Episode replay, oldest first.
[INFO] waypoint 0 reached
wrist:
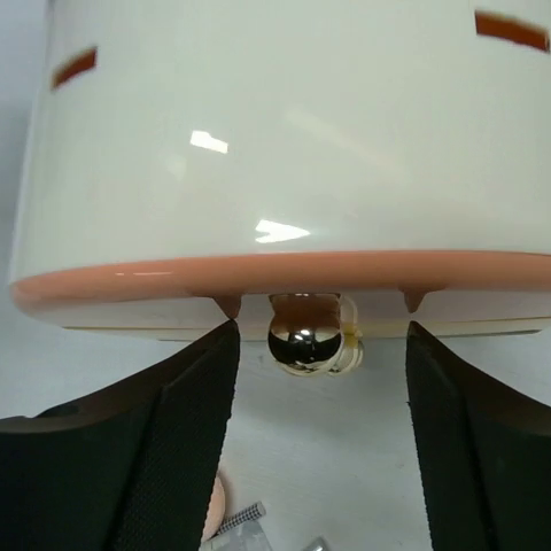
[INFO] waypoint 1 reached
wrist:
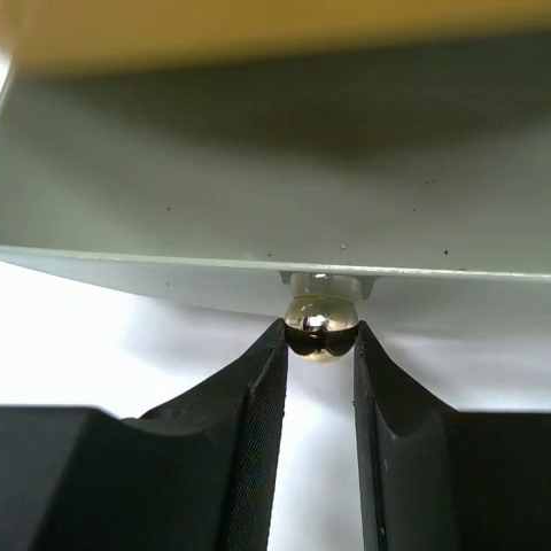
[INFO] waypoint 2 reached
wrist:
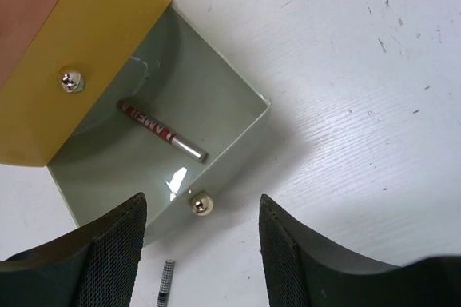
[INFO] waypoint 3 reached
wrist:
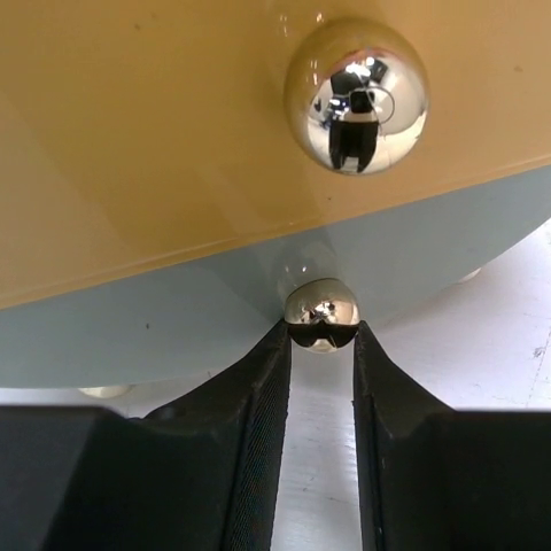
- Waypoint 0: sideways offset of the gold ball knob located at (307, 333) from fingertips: 0.4 cm left.
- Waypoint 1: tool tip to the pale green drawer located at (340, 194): 7.4 cm.
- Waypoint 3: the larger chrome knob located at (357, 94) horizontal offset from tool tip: 0.9 cm right.
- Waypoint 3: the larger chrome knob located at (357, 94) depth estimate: 7.3 cm.
